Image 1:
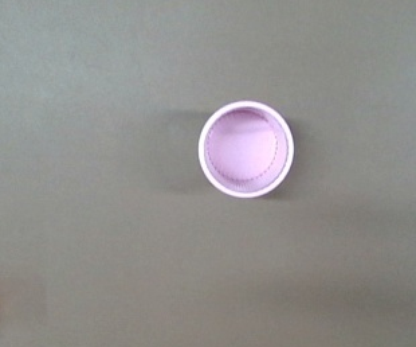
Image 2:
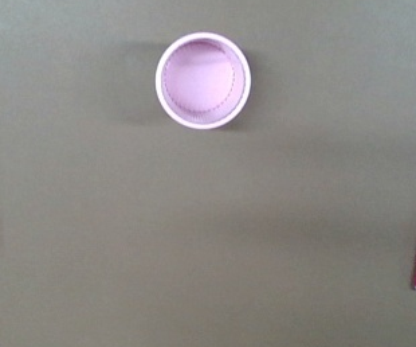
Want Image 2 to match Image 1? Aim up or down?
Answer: up
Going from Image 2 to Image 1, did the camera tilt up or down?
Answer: up
